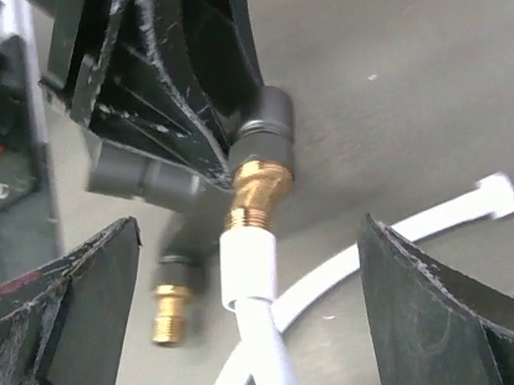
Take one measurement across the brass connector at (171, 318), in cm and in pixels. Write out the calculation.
Actual size ~ 3.8 cm
Endpoints: (170, 346), (173, 286)
Size in pixels = sqrt((173 - 170)**2 + (346 - 286)**2) = 60 px
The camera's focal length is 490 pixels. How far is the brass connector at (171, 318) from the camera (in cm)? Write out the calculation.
Depth = focal length * actual size / size in pixels = 490 * 3.8 / 60 = 31.0 cm
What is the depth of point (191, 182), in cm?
27.1
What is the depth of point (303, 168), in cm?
34.5
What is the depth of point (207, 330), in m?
0.331
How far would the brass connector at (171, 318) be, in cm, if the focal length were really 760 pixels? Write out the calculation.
Depth = focal length * actual size / size in pixels = 760 * 3.8 / 60 = 48.1 cm
